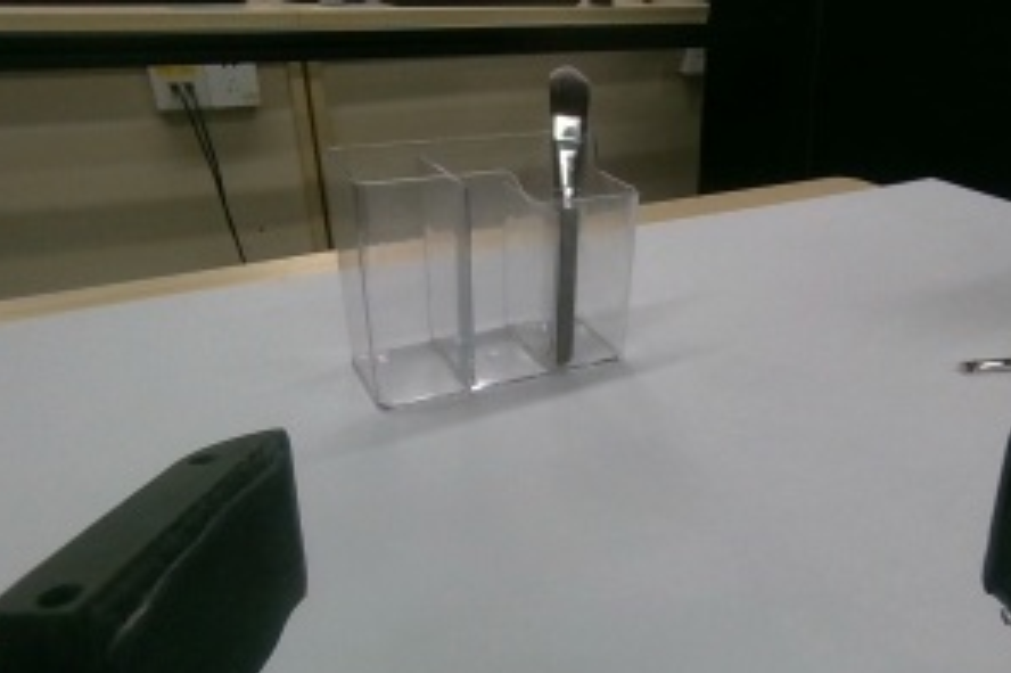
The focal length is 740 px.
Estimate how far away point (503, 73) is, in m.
1.587
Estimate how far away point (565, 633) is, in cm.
22.6
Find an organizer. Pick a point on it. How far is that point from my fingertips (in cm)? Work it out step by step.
Where the fingertips would meet: at (634, 459), depth ~ 11.4 cm
Organizer: at (445, 216), depth ~ 29.5 cm
Ahead = object depth - fingertip depth = 29.5 - 11.4 = 18.1 cm
Right of the fingertips ~ -6.0 cm
Down from the fingertips ~ -8.4 cm
Distance = sqrt(ahead**2 + right**2 + down**2) = sqrt(18.1**2 + (-6.0)**2 + (-8.4)**2) = 20.8 cm
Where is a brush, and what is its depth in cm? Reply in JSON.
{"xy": [568, 80], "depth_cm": 35.3}
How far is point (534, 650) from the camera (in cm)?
22.0
